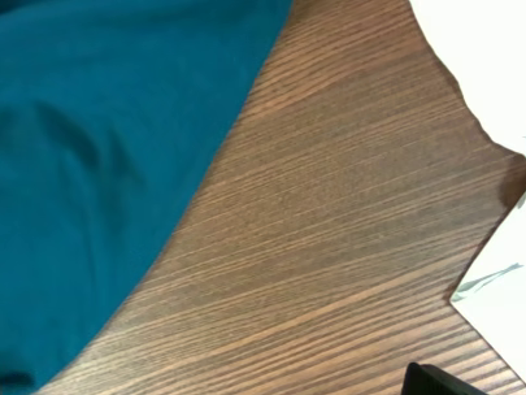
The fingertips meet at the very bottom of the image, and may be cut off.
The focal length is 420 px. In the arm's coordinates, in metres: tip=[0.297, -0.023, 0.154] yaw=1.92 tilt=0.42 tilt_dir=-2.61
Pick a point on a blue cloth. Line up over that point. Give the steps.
Blue cloth: at (14, 118)
Spot straight below the gripper: (232, 281)
Gap right in the picture ≈ -0.141 m
Gap up in the picture ≈ 0.103 m
Picture right, in the arm's axes = (cos(yaw), sin(yaw)) = (cos(1.92), sin(1.92)) = (-0.342, 0.940)
Picture up, in the arm's axes = (-sin(yaw), cos(yaw)) = (-0.940, -0.342)
Move = gap right · picture right + gap up · picture up = -0.141 · (-0.342, 0.940) + 0.103 · (-0.940, -0.342) = (-0.049, -0.168) m
Target = tip + move = (0.297, -0.023) + (-0.049, -0.168) = (0.248, -0.191) m
Distance to move = √((-0.049)² + (-0.168)²) = 0.175 m
Lined up before the move (within 0.02 m)? 0.175 ≥ 0.02, so no
